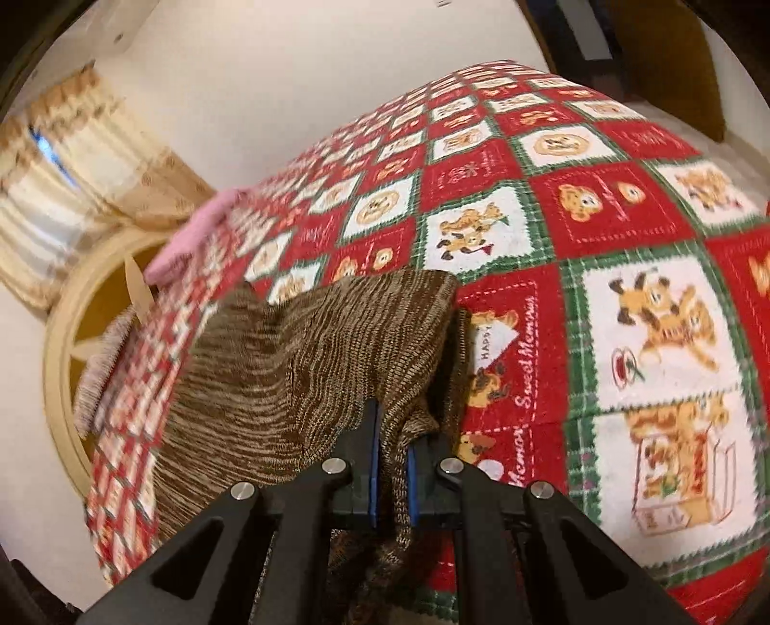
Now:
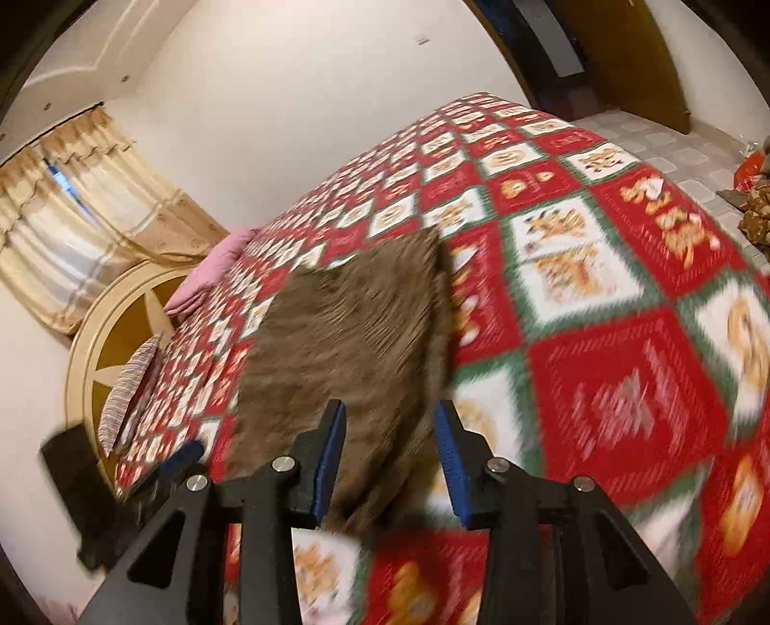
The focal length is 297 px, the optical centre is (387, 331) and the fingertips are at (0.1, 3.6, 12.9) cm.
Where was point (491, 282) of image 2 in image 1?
[540, 437]
